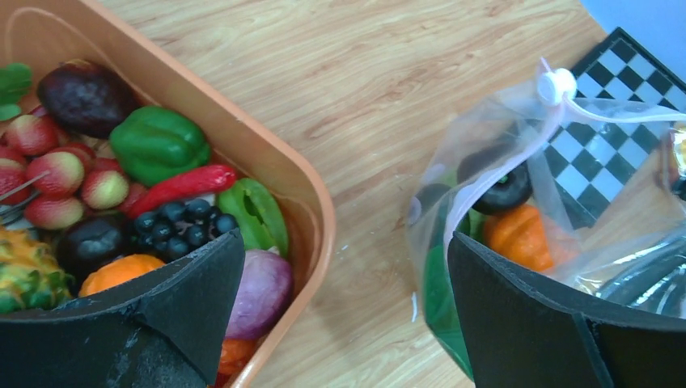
If a box is put right beside the pineapple on its right-hand side in the picture, is it horizontally closer to the red pepper near (210, 178) than the pineapple is?
yes
To carry something from the red pepper near (210, 178) over to the pineapple, which direction in the camera image does the arm travel, left or right?
left
To set a cup down as far from the green pepper near (158, 141) as possible, which side of the image should it go on, left or right?
right
